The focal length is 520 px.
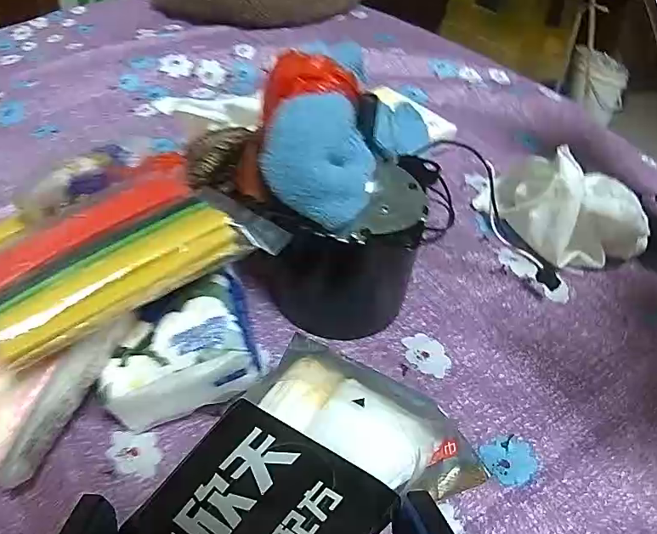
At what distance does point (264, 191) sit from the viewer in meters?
0.186

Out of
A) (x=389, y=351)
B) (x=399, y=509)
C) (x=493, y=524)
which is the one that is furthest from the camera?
(x=389, y=351)

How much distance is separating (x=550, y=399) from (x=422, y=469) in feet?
0.328

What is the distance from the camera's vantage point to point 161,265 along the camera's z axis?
0.157 m

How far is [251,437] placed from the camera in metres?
0.127

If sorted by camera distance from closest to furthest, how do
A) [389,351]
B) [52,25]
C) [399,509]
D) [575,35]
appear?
[399,509], [389,351], [52,25], [575,35]

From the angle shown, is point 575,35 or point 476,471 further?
point 575,35

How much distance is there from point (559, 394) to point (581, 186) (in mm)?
105

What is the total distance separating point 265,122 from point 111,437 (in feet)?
0.417

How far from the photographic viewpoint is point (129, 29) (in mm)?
516

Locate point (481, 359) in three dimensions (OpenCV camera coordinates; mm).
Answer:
(66, 37, 216)

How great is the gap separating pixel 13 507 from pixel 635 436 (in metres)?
0.249

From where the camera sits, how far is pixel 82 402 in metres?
0.179

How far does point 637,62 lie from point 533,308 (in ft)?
9.416

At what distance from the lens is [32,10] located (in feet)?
3.045

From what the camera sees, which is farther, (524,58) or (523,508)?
(524,58)

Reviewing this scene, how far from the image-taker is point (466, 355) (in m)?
0.217

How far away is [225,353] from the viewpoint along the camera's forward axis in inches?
6.63

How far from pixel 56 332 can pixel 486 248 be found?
0.688ft

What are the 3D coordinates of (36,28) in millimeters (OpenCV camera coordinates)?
(-320, -296, 504)

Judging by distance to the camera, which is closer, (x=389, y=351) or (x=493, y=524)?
(x=493, y=524)

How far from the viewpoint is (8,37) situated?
19.08 inches

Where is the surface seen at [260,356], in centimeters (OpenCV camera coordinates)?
(-2.7, 3.5, 20.4)
